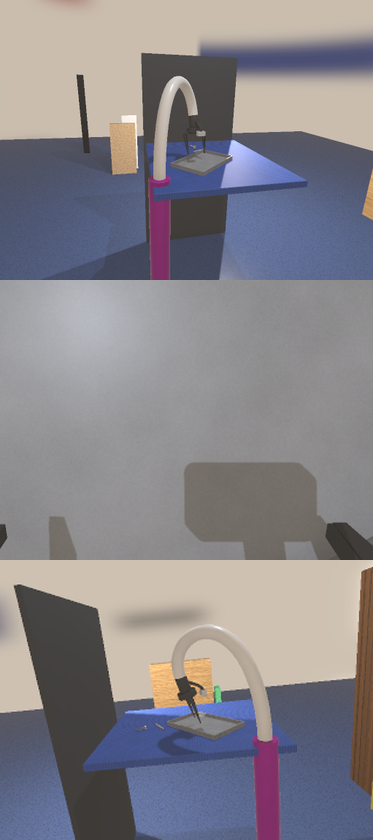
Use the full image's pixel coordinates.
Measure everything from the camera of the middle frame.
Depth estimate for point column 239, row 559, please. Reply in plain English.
The z-distance from the camera to point column 239, row 559 is 14.5 cm.
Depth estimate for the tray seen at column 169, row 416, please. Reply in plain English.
The z-distance from the camera to the tray seen at column 169, row 416 is 14.1 cm.
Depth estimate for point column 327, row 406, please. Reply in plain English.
The z-distance from the camera to point column 327, row 406 is 14.4 cm.
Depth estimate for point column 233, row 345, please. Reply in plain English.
The z-distance from the camera to point column 233, row 345 is 14.1 cm.
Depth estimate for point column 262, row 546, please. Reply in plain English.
The z-distance from the camera to point column 262, row 546 is 14.5 cm.
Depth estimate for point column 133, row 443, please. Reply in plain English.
The z-distance from the camera to point column 133, row 443 is 14.0 cm.
